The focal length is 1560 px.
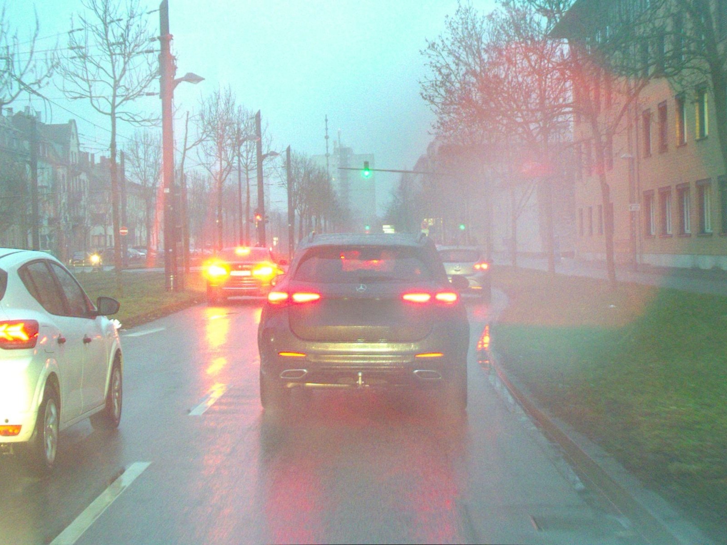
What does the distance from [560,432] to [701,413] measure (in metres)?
1.15

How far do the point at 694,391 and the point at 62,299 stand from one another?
6.91 meters

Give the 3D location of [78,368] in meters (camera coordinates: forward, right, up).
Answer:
(10.73, -1.96, -0.65)

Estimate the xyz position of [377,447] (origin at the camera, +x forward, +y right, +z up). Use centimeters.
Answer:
(1280, 12, -143)

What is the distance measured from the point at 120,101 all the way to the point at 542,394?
24967mm

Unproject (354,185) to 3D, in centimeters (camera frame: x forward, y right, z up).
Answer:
(1293, -7, 72)

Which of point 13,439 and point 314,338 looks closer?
point 13,439

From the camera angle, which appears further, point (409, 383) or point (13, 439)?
point (409, 383)

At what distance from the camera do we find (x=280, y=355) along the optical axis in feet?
42.3

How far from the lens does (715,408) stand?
12.9m

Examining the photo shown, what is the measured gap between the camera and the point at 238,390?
510 inches

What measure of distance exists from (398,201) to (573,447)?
8.20ft

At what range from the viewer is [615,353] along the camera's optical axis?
1870 cm

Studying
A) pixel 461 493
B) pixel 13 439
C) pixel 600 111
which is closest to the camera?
pixel 13 439

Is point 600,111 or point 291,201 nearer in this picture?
point 291,201

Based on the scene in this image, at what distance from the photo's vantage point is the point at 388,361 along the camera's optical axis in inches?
506

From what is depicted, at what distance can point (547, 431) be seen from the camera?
41.6ft

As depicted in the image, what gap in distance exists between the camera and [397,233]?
12.9 meters

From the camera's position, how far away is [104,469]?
914 cm

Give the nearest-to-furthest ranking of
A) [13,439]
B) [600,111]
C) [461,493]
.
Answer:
[13,439]
[461,493]
[600,111]

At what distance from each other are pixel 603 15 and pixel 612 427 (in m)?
12.6

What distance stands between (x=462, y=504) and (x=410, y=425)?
776mm

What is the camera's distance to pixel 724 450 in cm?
1044
